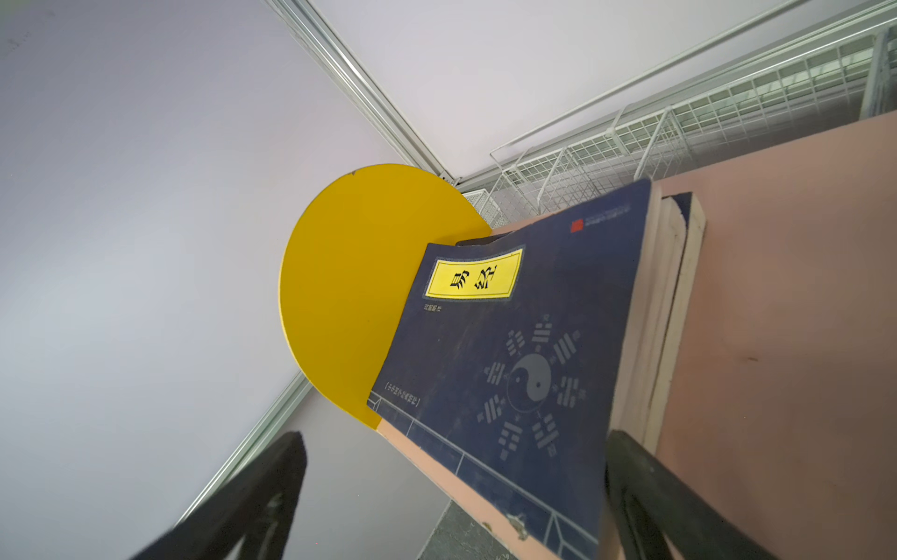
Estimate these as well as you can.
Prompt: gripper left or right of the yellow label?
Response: left

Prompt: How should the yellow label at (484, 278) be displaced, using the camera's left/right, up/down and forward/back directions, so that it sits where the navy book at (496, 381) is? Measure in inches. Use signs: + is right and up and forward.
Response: (0.1, -1.7, -1.7)

